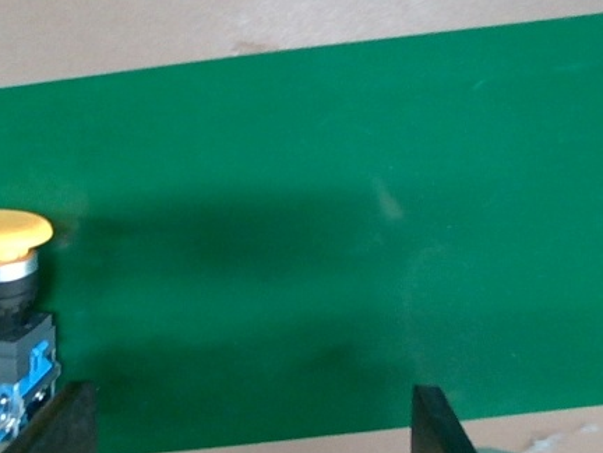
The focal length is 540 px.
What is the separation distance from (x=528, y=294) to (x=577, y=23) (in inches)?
3.90

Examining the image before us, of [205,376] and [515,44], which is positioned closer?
[515,44]

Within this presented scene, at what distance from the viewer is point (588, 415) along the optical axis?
0.297m

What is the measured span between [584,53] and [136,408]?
8.36 inches

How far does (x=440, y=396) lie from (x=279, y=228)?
0.085m

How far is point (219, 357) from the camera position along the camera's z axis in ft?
0.687

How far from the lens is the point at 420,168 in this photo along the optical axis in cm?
19.6

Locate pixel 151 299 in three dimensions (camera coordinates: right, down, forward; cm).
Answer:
(-5.7, 2.8, 20.5)

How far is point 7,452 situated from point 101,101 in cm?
11.9

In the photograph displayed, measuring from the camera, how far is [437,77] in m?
0.189

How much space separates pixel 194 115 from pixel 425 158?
0.084 m

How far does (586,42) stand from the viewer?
18.7 centimetres

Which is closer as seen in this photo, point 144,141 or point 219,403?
point 144,141

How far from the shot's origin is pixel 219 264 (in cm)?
20.2

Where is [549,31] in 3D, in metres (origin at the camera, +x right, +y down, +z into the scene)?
(0.087, -0.068, 0.186)

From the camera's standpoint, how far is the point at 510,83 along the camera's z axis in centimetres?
19.0

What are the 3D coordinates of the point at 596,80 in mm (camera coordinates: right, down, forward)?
(105, -52, 190)

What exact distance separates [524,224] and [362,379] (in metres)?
0.085

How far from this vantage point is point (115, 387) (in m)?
0.211

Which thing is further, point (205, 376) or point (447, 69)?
point (205, 376)

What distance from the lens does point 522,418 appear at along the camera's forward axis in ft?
0.976
